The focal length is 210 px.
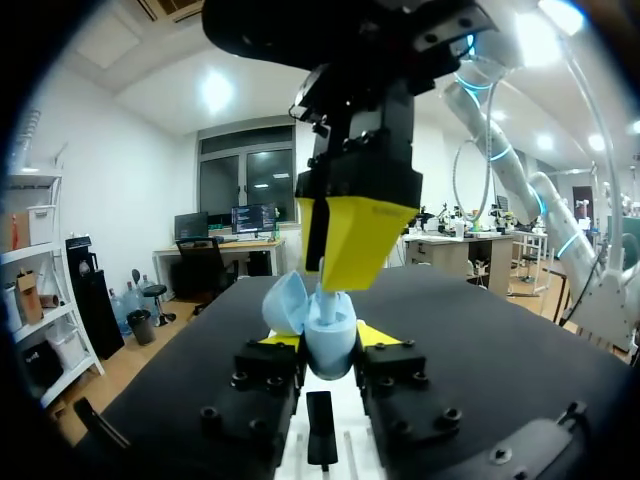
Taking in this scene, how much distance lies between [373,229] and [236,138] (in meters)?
3.426

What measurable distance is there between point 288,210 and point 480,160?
10.903 feet

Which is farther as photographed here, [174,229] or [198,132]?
[198,132]

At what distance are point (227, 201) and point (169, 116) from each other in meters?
1.585

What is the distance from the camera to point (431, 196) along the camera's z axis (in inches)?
105.87

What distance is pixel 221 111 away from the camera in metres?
2.090

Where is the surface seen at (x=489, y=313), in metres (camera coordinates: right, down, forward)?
(0.303, 0.131, 0.297)

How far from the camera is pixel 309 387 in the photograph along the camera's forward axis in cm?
18.8

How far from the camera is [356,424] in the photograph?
0.435ft

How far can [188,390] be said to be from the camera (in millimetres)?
160

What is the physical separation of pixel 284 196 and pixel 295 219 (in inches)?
14.32

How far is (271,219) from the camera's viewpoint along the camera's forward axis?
2.354 metres

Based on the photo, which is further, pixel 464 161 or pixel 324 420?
pixel 464 161

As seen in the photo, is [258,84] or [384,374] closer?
[384,374]

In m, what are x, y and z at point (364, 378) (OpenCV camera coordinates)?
(0.014, 0.053, 0.070)

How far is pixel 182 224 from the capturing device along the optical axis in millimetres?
2225

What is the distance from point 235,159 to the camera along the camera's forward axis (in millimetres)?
2767
